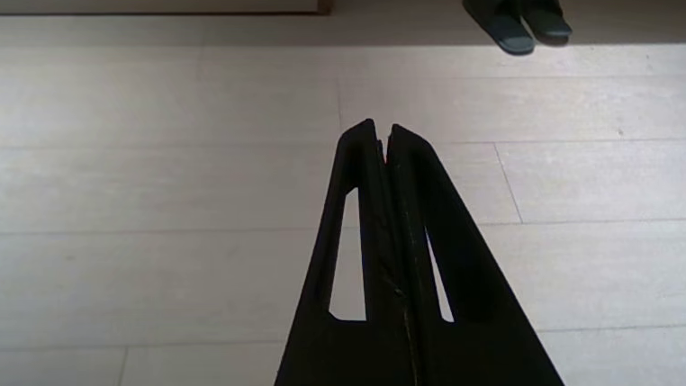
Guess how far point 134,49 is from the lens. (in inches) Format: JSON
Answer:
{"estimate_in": 48.8}
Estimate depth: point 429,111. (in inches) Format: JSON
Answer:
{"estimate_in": 44.8}
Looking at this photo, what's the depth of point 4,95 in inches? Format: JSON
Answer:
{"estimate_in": 44.0}
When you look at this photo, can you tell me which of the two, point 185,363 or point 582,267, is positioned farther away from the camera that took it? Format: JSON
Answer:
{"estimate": "point 582,267"}
